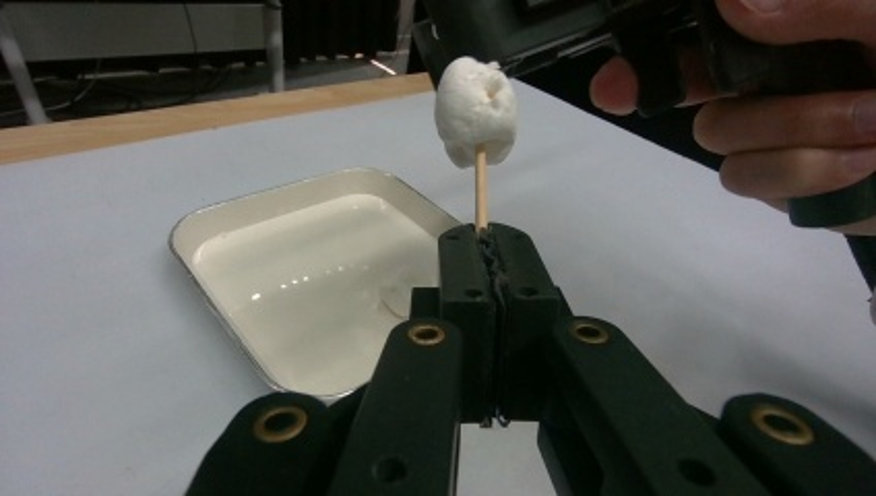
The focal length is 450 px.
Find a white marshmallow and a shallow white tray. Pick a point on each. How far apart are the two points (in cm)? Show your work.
White marshmallow: at (474, 112), depth ≈ 9.1 cm
Shallow white tray: at (207, 222), depth ≈ 25.8 cm
Gap across the image ≈ 14.1 cm
Depth gap = 25.8 - 9.1 = 16.7 cm
Straight-line distance = √(gap across the image² + depth gap²) = √(14.1² + 16.7²) = 21.9 cm
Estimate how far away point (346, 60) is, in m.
2.380
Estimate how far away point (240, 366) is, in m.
0.204
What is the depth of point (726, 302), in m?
0.302
